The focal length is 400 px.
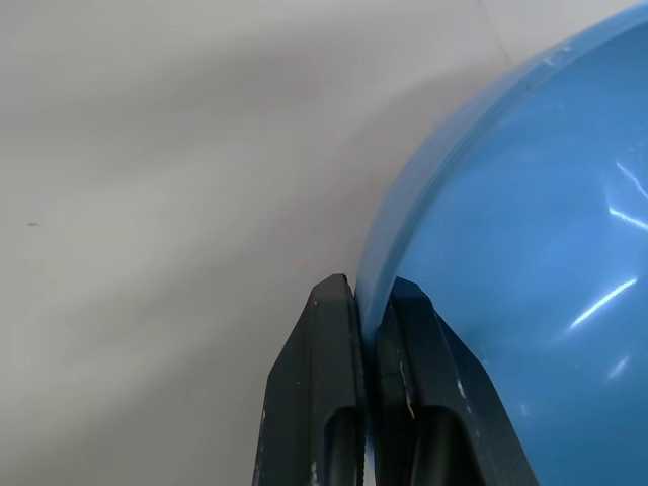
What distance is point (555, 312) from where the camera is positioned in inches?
5.19

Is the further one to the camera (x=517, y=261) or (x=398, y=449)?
(x=517, y=261)

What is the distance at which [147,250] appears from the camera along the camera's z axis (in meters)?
0.119

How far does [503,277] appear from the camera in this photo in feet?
0.407

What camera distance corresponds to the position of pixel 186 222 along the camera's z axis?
0.406 ft

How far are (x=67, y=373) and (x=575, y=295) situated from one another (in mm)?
159

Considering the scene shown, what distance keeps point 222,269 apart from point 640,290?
144 millimetres

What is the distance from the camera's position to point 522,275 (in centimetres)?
12.6

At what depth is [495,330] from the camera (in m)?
0.126

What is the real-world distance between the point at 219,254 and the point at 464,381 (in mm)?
85

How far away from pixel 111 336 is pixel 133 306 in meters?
0.010

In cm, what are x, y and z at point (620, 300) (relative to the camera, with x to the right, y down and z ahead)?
(10.6, 2.0, 13.8)

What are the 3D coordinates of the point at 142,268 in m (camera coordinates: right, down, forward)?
(-0.052, 0.008, 0.118)

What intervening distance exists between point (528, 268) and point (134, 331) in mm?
122

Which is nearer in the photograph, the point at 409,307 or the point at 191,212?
the point at 409,307

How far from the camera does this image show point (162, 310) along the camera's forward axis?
118 mm

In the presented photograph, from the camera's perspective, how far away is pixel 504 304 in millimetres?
126

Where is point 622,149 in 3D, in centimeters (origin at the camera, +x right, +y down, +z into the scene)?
(9.1, -2.8, 11.7)

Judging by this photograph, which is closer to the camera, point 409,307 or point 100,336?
point 409,307

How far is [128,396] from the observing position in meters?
0.112
